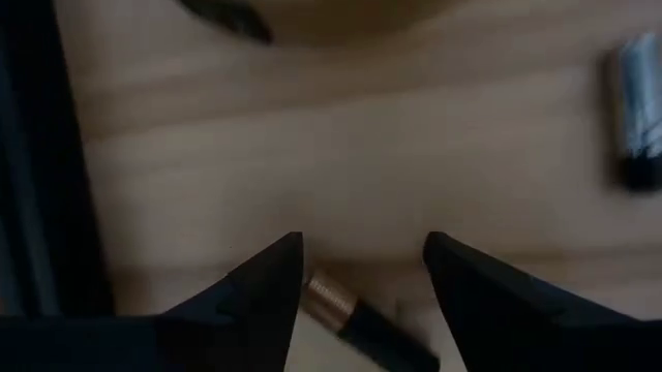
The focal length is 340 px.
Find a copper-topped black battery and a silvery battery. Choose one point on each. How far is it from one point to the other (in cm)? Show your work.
Copper-topped black battery: pixel (352, 320), depth ~ 10.4 cm
Silvery battery: pixel (636, 114), depth ~ 9.8 cm
Offset across the image ~ 10.5 cm
Depth offset = 10.4 - 9.8 = 0.6 cm
Distance = sqrt(offset across the image**2 + depth offset**2) = sqrt(10.5**2 + 0.6**2) = 10.5 cm
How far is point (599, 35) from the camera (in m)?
0.099
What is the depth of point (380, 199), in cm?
11.1
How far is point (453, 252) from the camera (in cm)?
8.9
